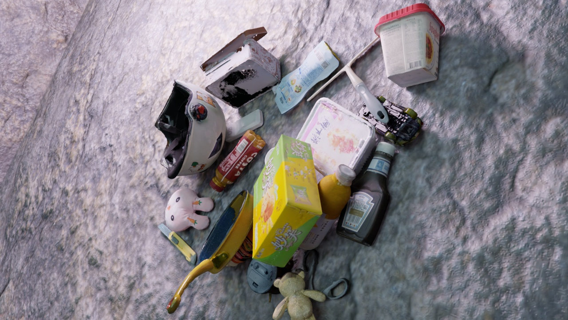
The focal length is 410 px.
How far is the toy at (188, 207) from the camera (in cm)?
109.5
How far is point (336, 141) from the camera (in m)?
0.813
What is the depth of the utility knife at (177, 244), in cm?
110.8
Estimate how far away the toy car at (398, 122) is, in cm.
80.3
